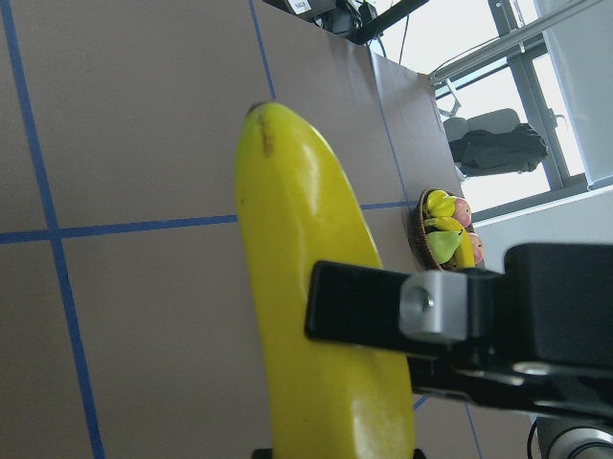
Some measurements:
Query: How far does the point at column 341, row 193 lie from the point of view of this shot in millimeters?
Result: 162
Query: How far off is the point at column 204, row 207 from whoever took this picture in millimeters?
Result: 587
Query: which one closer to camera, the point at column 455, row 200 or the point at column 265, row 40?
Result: point at column 265, row 40
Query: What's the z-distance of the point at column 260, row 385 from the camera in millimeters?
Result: 582
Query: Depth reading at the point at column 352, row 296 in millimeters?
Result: 138
